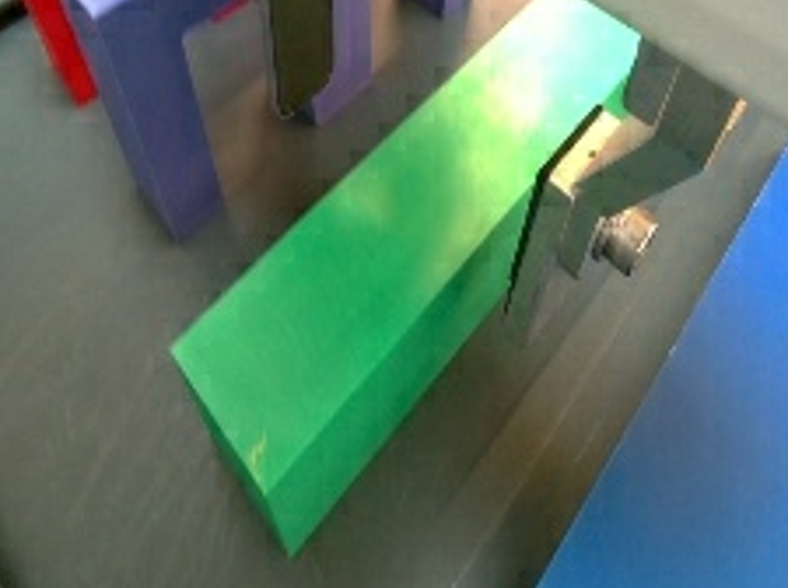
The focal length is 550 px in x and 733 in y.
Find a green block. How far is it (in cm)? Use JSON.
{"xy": [313, 358], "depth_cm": 12.6}
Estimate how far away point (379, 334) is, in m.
0.129
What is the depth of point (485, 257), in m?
0.148
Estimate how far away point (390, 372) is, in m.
0.134
